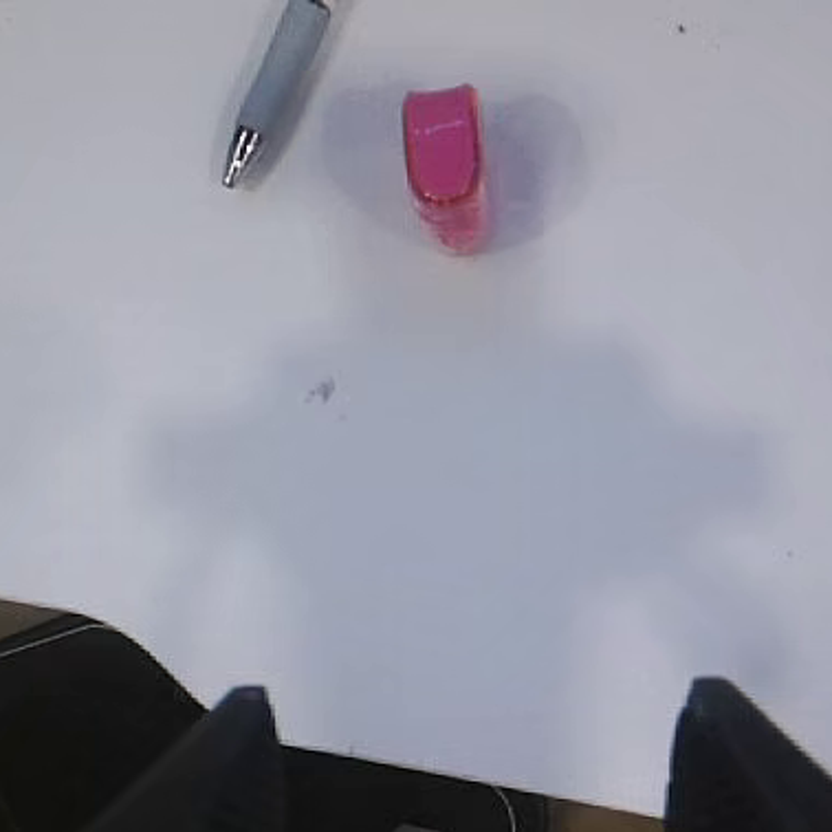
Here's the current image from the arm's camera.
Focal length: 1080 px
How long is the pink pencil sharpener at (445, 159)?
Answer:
It comes to about 4.1 cm.
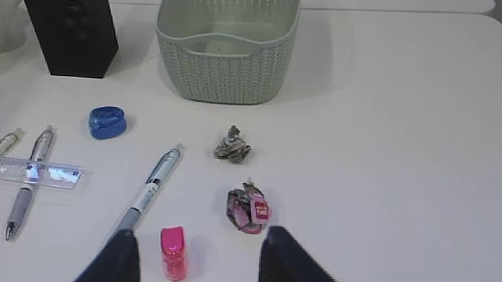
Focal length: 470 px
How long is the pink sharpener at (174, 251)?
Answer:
It comes to about 4.5 cm.
